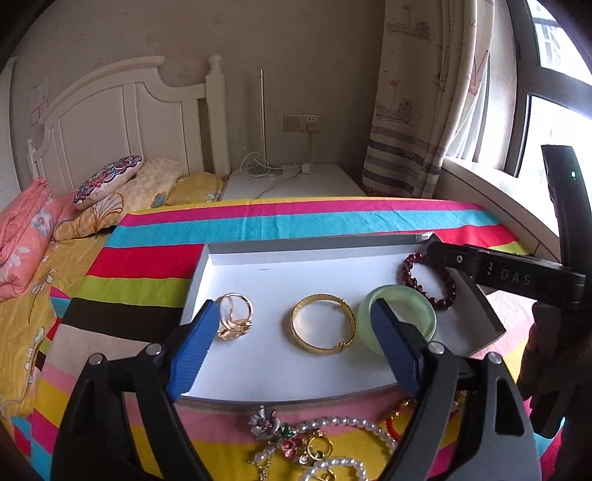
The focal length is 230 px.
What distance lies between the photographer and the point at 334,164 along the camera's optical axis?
1.06 m

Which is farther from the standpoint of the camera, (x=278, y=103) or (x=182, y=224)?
(x=278, y=103)

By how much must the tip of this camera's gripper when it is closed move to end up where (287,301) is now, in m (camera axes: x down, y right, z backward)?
(0.021, -0.007, -0.086)

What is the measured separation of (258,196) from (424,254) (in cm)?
59.2

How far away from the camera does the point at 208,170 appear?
39.52 inches

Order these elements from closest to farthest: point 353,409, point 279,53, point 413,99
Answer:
point 353,409 → point 413,99 → point 279,53

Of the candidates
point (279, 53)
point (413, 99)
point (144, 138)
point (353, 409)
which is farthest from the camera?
point (144, 138)

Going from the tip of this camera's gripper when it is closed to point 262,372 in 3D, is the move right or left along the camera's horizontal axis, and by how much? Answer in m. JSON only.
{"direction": "left", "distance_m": 0.026}

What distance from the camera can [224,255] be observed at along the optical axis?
250 mm

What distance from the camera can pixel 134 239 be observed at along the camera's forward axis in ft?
0.99

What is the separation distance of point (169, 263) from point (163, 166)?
80.9cm

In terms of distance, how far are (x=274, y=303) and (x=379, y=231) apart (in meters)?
0.20

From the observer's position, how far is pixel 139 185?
27.24 inches

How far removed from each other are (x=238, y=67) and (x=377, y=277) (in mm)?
1018

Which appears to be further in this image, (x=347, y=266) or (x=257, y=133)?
(x=257, y=133)

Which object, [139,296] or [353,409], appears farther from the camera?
[139,296]

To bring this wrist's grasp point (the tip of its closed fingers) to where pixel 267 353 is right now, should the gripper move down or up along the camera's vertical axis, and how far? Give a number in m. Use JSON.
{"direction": "down", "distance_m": 0.055}

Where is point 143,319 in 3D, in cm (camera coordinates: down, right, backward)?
(7.9, -15.8, -18.9)

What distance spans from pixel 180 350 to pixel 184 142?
1078mm

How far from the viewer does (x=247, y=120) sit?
2.993 ft

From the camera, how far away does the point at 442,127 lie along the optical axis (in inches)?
18.81

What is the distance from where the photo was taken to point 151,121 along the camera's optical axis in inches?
31.41

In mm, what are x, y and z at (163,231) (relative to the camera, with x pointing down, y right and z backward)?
(-20, -210, -321)

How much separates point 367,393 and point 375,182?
80.1cm

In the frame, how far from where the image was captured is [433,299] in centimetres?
20.1

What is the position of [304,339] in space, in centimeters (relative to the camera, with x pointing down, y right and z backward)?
(8.2, 0.8, -18.2)

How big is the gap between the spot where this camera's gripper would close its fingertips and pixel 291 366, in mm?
70
